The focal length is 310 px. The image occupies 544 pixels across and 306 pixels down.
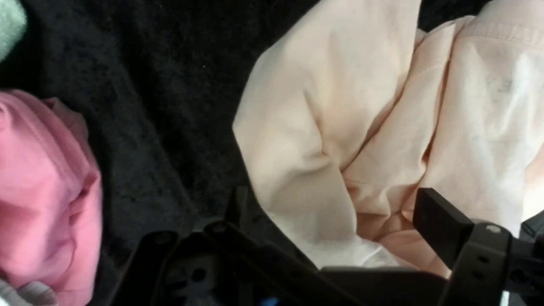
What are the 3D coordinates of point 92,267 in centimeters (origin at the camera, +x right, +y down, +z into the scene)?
(-13.1, 8.2, 22.6)

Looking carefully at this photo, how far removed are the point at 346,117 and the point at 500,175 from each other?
0.304ft

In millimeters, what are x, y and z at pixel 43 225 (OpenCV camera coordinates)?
(-132, 41, 180)

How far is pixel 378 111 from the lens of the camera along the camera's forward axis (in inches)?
7.00

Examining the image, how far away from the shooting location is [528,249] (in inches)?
4.38

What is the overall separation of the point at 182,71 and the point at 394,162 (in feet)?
0.480

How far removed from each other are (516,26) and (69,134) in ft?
0.818

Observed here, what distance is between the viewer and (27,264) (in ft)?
0.605

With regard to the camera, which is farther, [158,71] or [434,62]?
[158,71]

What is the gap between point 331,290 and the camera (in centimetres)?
7.5

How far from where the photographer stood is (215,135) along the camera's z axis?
0.220 m

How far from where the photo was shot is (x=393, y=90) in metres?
0.177

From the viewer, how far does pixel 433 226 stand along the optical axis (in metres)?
0.143

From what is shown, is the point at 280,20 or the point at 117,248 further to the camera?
the point at 117,248

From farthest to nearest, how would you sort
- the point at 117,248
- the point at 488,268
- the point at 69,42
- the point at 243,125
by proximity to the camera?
1. the point at 117,248
2. the point at 69,42
3. the point at 243,125
4. the point at 488,268

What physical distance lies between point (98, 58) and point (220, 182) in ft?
0.375

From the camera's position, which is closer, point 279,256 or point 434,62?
point 279,256

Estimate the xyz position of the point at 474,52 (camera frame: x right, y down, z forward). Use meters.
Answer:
(0.109, -0.055, 0.168)

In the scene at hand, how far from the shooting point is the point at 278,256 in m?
0.092

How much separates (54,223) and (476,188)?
0.245 m

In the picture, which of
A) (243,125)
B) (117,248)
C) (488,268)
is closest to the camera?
(488,268)

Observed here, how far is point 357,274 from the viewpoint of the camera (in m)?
0.094

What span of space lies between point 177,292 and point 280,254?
0.043 meters
